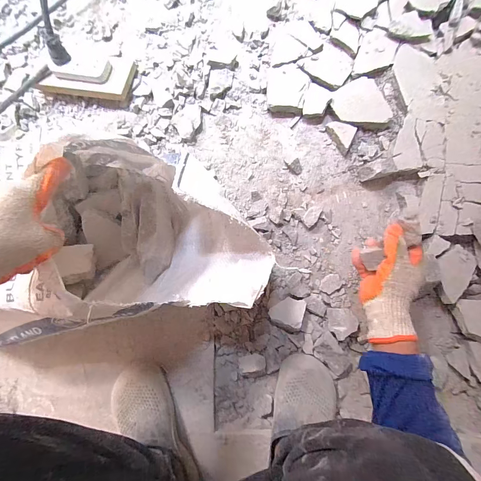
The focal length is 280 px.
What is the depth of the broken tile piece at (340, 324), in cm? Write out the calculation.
Edge pixels: (341, 308), (341, 341)
True size ≈ 6.4 cm
Size in the image = 341 - 308 = 33 px
Depth = focal length · true size / size in the image = 280 · 6.4 / 33 = 54.3 cm
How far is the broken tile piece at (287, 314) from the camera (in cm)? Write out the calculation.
Edge pixels: (267, 312), (304, 312)
True size ≈ 7.2 cm
Size in the image = 304 - 267 = 37 px
Depth = focal length · true size / size in the image = 280 · 7.2 / 37 = 54.5 cm
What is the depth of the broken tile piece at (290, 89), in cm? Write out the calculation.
Edge pixels: (289, 64), (289, 114)
True size ≈ 10.8 cm
Size in the image = 114 - 64 = 50 px
Depth = focal length · true size / size in the image = 280 · 10.8 / 50 = 60.5 cm
